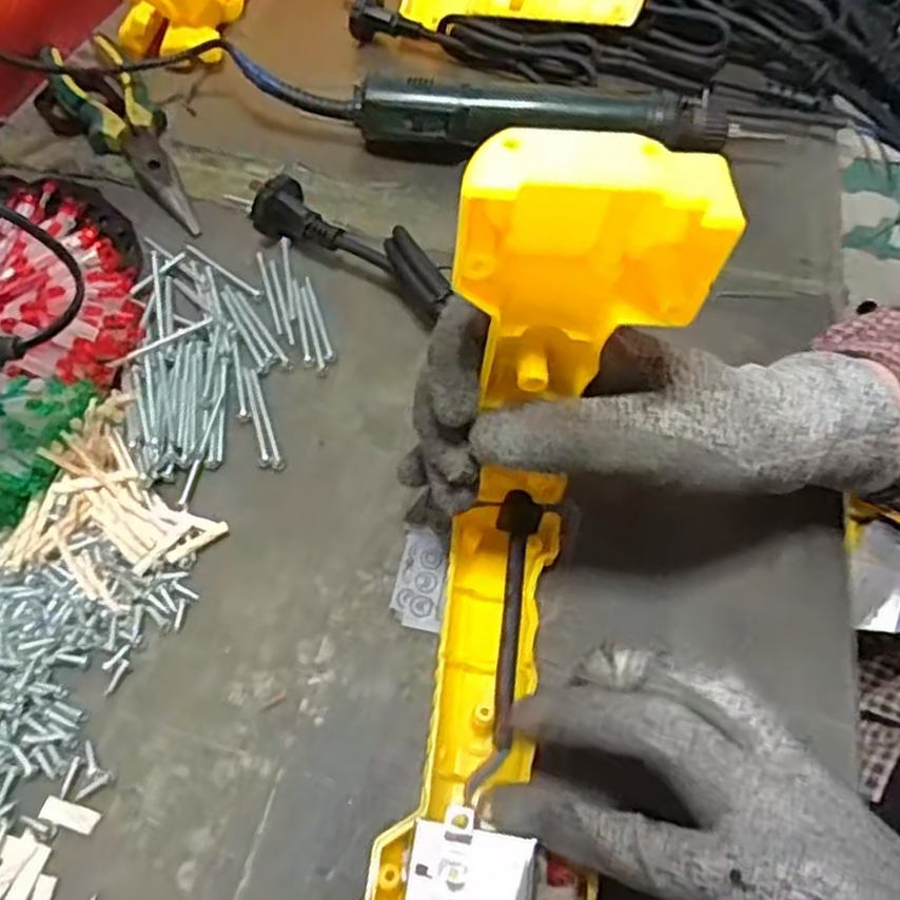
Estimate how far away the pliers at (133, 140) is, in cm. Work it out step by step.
Opposite edges: (48, 81), (201, 234)
True span parallel to the image plane ~ 13.4 cm
Span in pixels = sqrt((201 - 48)**2 + (234 - 81)**2) = 216 px
Focal length ~ 790 px
Depth = focal length * true span / span in pixels = 790 * 13.4 / 216 = 49.0 cm
